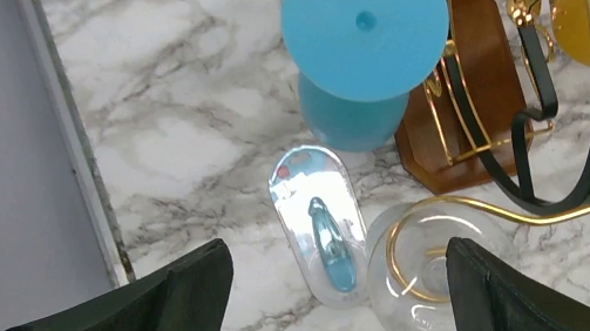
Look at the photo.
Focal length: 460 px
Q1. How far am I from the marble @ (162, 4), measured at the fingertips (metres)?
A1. approx 0.444m

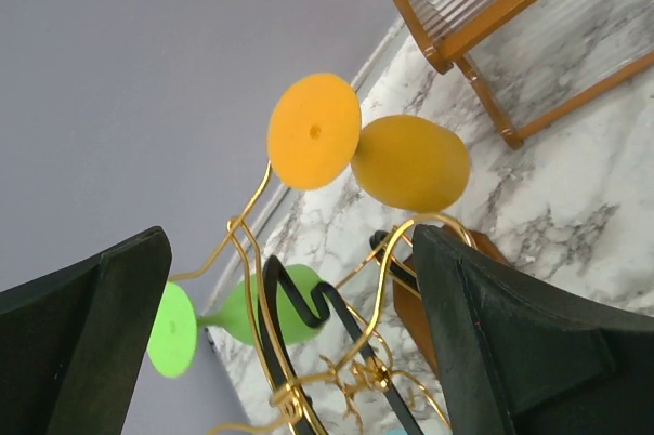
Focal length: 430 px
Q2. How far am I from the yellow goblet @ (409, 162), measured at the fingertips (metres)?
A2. approx 0.189m

